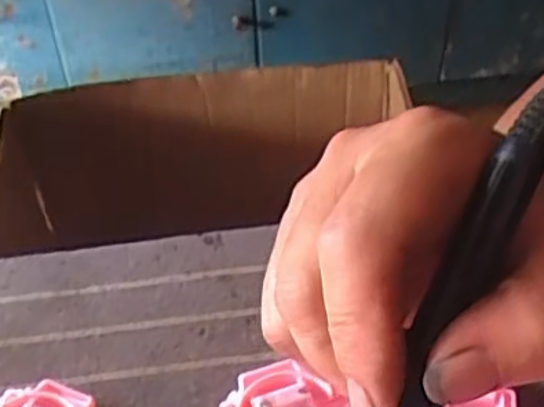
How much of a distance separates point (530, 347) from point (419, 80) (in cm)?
134.9

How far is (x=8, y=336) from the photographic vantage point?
0.34 metres

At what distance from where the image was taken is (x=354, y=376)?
18.5 centimetres

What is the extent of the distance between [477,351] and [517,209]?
38mm

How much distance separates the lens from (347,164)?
210mm

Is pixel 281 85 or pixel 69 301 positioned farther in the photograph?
pixel 281 85

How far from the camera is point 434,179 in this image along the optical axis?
191 millimetres

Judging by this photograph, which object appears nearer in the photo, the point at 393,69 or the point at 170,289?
the point at 170,289

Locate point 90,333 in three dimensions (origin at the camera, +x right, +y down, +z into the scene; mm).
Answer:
(-81, 58, 344)

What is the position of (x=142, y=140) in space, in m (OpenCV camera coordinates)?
(-0.137, -0.066, 0.824)

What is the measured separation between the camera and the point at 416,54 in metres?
1.46

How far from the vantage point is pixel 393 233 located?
18.1 centimetres

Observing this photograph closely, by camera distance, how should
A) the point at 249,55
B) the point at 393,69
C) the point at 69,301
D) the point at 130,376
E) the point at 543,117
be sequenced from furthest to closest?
the point at 249,55
the point at 393,69
the point at 69,301
the point at 130,376
the point at 543,117

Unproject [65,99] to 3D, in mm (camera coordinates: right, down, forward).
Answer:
(-209, -105, 787)

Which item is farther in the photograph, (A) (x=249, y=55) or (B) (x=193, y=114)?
(A) (x=249, y=55)

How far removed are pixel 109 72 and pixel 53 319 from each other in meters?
1.07

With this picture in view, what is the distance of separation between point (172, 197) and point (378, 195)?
0.70m

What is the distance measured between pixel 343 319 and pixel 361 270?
1.3 centimetres

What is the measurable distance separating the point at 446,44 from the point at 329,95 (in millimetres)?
714

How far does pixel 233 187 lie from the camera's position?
869mm

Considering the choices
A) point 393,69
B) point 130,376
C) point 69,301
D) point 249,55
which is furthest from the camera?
point 249,55

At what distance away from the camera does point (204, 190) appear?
0.87 meters

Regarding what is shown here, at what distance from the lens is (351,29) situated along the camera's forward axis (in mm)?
1399
